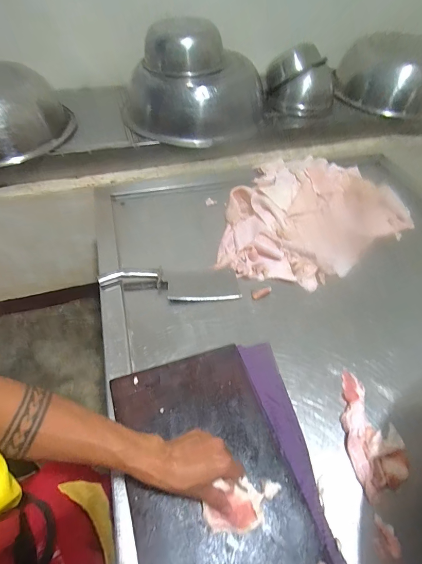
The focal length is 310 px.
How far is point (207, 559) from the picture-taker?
41.9cm

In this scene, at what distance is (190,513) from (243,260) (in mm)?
546

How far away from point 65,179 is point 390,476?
1.365 m

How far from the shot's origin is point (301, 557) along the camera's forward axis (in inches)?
16.74

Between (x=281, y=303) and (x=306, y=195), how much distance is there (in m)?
0.345

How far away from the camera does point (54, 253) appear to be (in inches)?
58.96

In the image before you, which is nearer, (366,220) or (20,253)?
(366,220)

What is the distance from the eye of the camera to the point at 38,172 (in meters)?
1.229

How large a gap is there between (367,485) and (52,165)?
1.397 m

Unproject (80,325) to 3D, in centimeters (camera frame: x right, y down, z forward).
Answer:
(-72.1, 23.8, 169.3)

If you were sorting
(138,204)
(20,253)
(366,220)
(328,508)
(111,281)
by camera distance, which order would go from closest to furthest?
1. (328,508)
2. (111,281)
3. (366,220)
4. (138,204)
5. (20,253)

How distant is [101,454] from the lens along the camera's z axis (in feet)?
1.196

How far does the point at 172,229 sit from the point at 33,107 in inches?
29.46

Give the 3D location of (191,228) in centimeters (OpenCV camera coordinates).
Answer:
(-6.4, -17.7, 101.7)

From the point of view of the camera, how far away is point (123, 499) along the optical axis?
477 mm

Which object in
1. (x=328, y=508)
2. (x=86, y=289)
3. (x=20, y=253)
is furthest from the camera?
(x=86, y=289)

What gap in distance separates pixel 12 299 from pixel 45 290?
17.0cm

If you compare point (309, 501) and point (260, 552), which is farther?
point (309, 501)

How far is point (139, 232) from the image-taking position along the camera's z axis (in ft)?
3.337

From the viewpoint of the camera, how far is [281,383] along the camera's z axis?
0.610 m

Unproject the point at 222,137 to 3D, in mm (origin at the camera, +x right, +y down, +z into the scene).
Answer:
(50, -622, 1323)

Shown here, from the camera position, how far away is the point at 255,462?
1.622ft

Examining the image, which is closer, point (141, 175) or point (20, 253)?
point (141, 175)
